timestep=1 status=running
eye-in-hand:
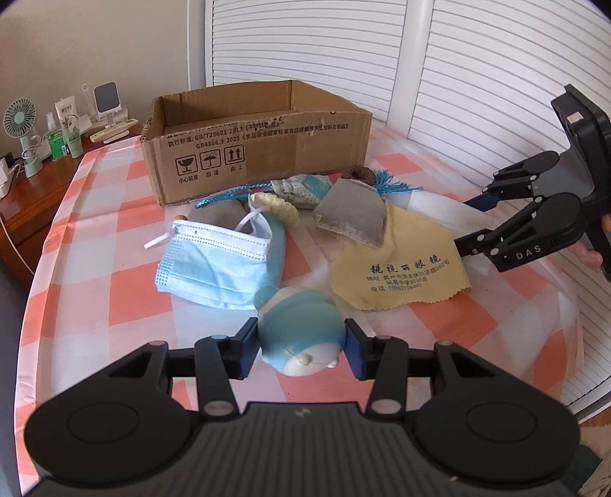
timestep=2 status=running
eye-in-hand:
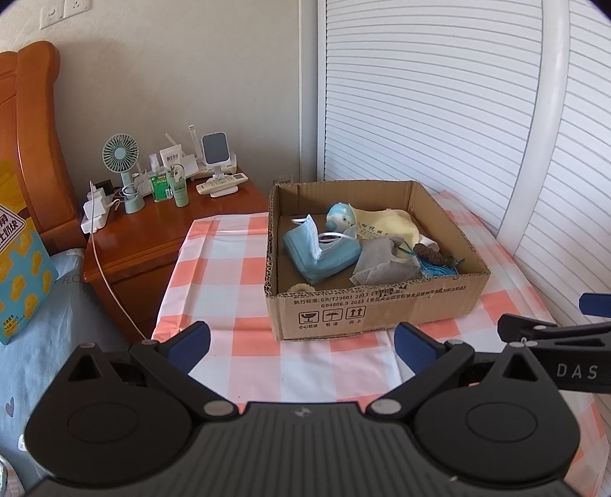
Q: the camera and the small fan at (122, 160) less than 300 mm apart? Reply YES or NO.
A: NO
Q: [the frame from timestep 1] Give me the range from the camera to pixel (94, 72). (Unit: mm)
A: 568
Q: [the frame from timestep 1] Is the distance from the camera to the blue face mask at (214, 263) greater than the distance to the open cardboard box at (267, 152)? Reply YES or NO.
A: NO
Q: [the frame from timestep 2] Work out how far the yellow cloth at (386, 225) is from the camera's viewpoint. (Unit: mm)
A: 425
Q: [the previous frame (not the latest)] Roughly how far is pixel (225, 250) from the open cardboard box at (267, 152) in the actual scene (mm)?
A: 137
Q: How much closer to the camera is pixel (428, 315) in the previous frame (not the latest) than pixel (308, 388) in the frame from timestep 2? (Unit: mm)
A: 71
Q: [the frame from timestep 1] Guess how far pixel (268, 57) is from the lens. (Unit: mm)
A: 648
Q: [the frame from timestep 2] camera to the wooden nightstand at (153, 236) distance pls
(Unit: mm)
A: 564
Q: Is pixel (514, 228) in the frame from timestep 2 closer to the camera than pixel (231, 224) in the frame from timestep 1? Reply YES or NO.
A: NO
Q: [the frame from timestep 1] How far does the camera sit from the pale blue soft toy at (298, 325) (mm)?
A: 119
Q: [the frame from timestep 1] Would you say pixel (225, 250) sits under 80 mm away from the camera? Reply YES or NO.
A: NO
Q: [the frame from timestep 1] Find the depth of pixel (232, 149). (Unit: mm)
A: 255
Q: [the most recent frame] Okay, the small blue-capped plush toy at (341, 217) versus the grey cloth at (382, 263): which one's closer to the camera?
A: grey cloth
